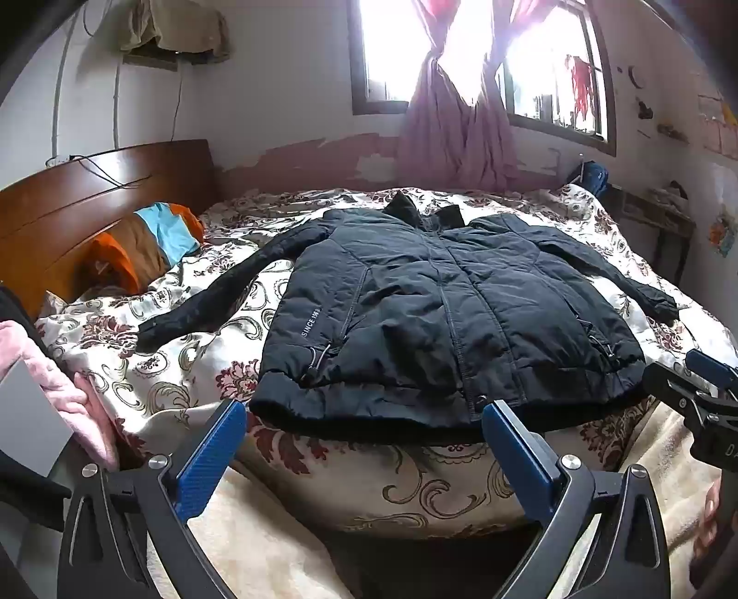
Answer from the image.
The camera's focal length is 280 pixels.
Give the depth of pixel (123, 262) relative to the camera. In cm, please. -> About 59.8cm.
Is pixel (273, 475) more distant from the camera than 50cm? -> no
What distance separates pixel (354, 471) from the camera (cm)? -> Estimated at 24.4cm.
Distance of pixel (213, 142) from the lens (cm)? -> Roughly 131.8cm.
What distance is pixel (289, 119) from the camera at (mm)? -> That's 1281mm.
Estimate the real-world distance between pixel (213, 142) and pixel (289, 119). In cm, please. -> That's roughly 51.3cm.
